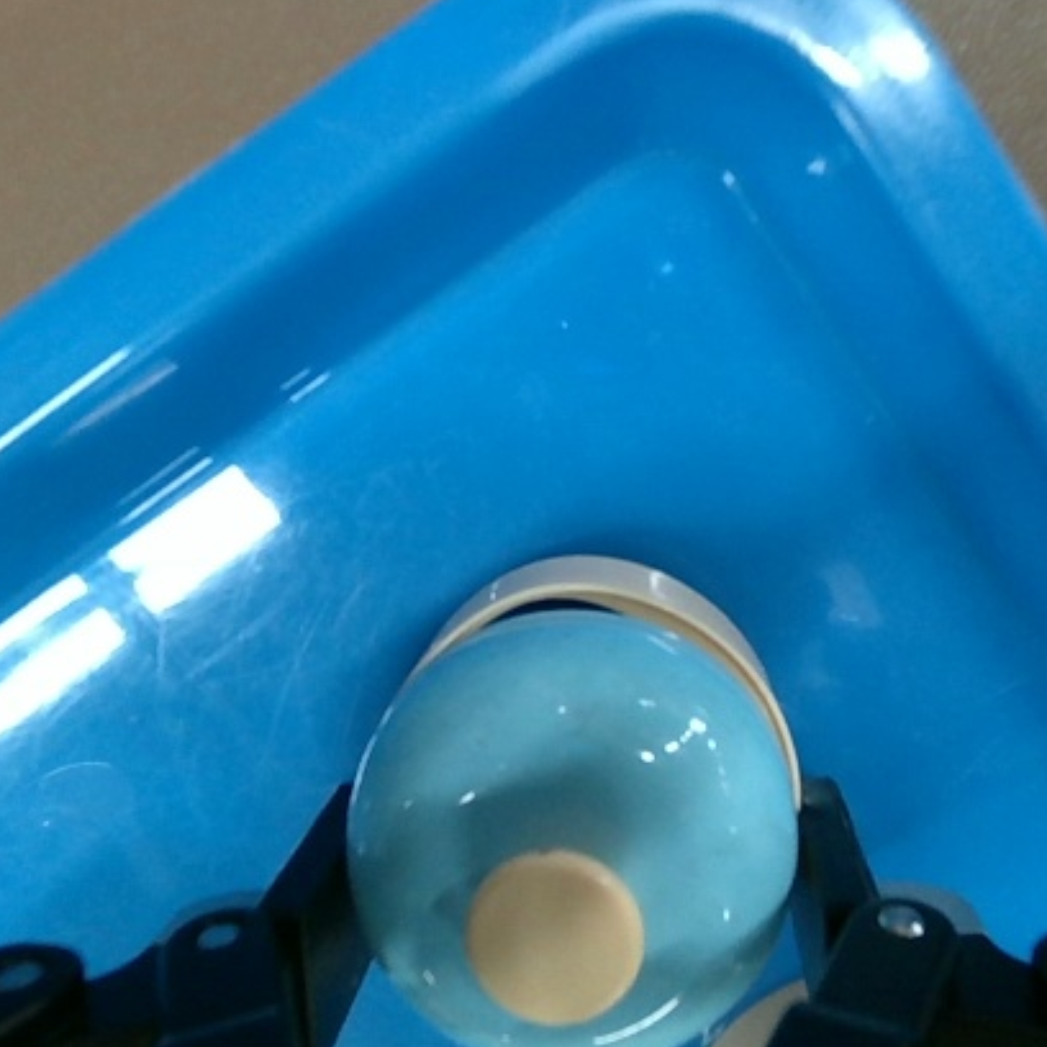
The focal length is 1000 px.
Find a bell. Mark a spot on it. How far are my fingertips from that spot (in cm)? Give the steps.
Where the fingertips would meet: at (584, 822), depth ≈ 16.4 cm
Bell: at (573, 855), depth ≈ 10.9 cm
Ahead = object depth − fingertip depth = 10.9 − 16.4 = -5.5 cm
Right of the fingertips ≈ 0.2 cm
Down from the fingertips ≈ -1.6 cm
Distance = √(ahead² + right² + down²) = √((-5.5)² + 0.2² + (-1.6)²) = 5.7 cm
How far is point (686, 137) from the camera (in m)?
0.141
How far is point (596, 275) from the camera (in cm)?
15.0
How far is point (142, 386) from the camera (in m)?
0.124
